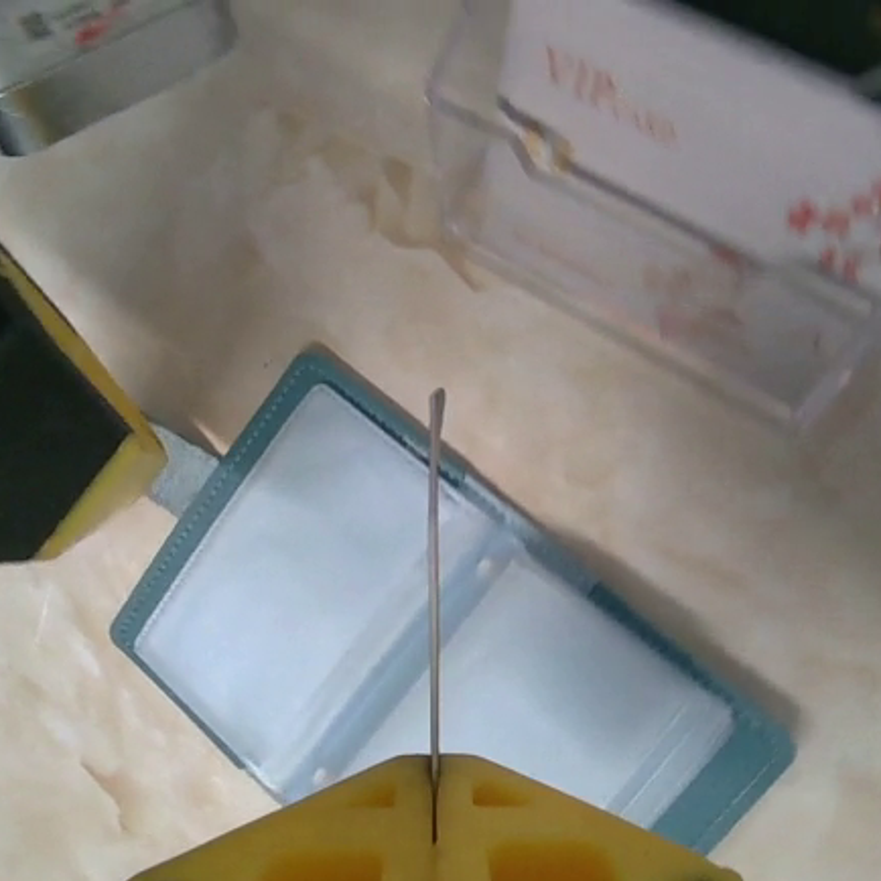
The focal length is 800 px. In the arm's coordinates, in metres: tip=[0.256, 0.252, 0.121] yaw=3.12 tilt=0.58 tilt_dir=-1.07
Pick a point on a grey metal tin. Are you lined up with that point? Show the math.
Grey metal tin: at (68, 51)
Going straight down, the gripper lands at: (569, 658)
Error right in the picture ~ -0.056 m
Error up in the picture ~ 0.101 m
Picture right, in the arm's axes = (cos(yaw), sin(yaw)) = (cos(3.12), sin(3.12)) = (-1.000, 0.022)
Picture up, in the arm's axes = (-sin(yaw), cos(yaw)) = (-0.022, -1.000)
Move = error right * picture right + error up * picture up = -0.056 * (-1.000, 0.022) + 0.101 * (-0.022, -1.000) = (0.054, -0.102) m
New position = tip + move = (0.256, 0.252) + (0.054, -0.102) = (0.310, 0.150) m
Distance to move = sqrt(0.054**2 + (-0.102)**2) = 0.115 m
Lined up (within 0.02 m)? 0.115 >= 0.02, so no
